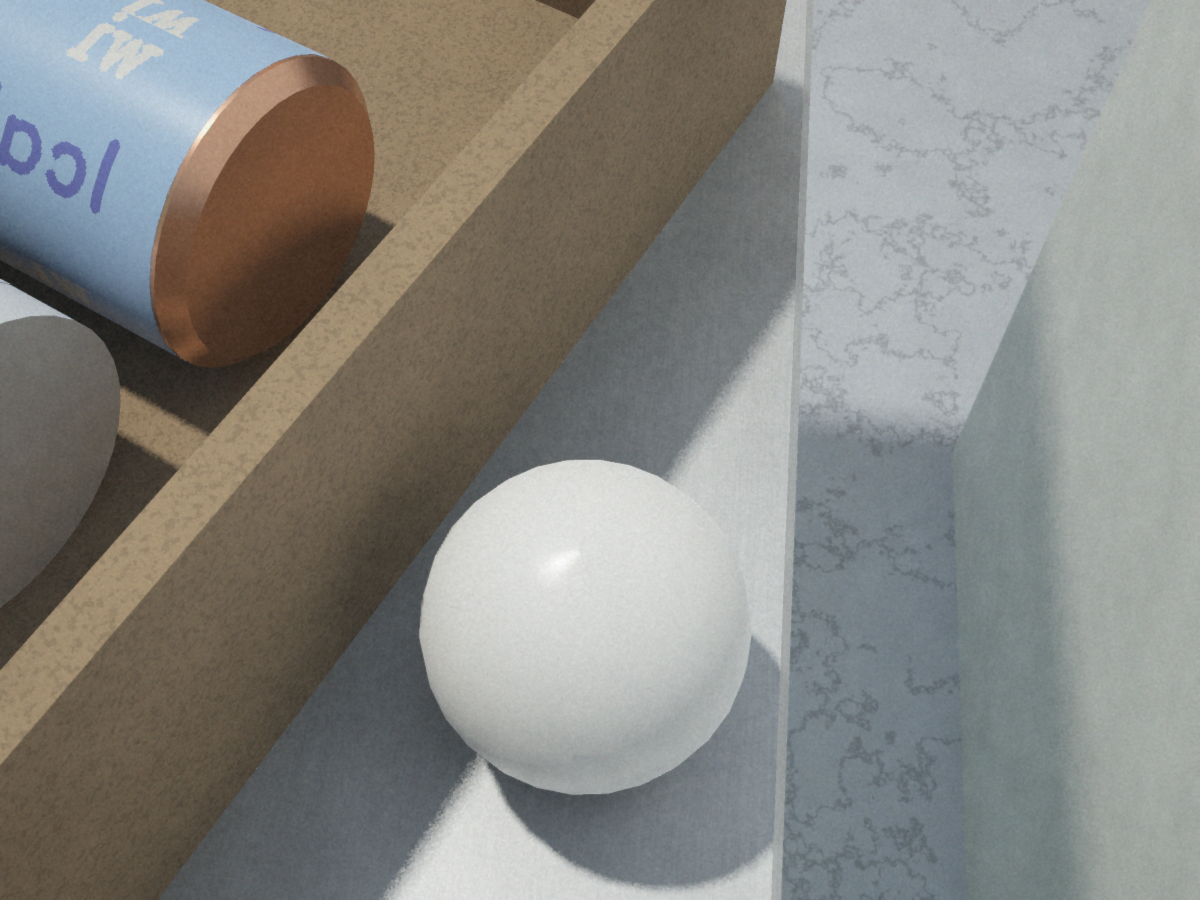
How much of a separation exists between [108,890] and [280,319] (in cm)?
11.9

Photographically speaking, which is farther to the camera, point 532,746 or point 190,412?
point 190,412

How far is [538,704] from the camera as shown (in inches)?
8.52

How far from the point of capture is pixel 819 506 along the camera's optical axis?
1266mm

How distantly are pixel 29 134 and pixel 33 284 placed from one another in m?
0.062

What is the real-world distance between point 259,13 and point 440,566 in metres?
0.191

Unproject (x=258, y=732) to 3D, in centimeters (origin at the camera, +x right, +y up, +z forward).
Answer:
(-6.1, -5.0, 25.0)

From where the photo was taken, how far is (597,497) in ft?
0.739

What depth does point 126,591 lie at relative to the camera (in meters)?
0.193

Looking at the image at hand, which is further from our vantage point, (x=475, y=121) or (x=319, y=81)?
(x=475, y=121)

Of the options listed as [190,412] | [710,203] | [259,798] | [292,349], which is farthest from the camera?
[710,203]

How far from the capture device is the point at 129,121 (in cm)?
25.1

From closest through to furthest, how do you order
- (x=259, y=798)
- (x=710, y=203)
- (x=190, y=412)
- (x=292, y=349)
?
(x=292, y=349)
(x=259, y=798)
(x=190, y=412)
(x=710, y=203)

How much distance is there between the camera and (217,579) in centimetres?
20.9

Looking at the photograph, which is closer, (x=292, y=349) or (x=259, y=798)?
(x=292, y=349)

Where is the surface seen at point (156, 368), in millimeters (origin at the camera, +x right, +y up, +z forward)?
(-94, 17, 300)

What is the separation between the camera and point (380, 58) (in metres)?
0.350

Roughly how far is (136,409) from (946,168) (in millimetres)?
1310

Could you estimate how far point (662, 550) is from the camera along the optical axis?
22.1 cm

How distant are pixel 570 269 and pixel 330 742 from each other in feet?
0.339

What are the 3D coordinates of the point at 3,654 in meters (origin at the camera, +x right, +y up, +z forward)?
(-0.112, -0.038, 0.265)

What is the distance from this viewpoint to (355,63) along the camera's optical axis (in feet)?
1.145

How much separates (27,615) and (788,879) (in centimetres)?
91.1
